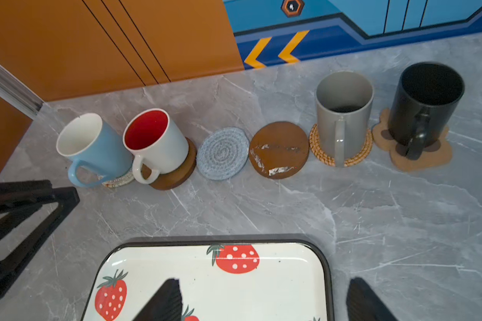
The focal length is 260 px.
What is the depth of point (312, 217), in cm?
40.0
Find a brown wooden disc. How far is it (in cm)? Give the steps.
Position in the image: (280, 147)
Opposite edges: (248, 156), (308, 144)
Size in the image = √((308 - 248)² + (156 - 144)²) = 61 px
True size ≈ 10.9 cm
Distance = focal length × true size / size in the image = 260 × 10.9 / 61 = 46.5 cm
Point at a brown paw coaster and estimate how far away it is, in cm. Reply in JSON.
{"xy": [437, 154], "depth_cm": 40.7}
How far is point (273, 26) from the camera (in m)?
0.558
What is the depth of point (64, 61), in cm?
63.7
